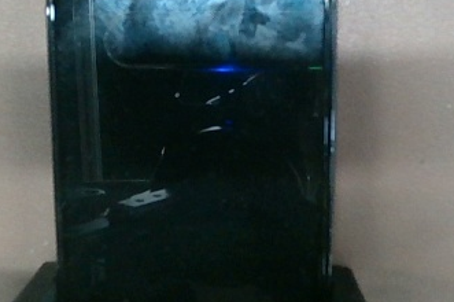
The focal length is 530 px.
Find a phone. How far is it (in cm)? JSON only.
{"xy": [192, 80], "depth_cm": 12.4}
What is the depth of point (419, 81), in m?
0.139
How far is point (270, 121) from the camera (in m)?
0.124
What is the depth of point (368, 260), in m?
0.146
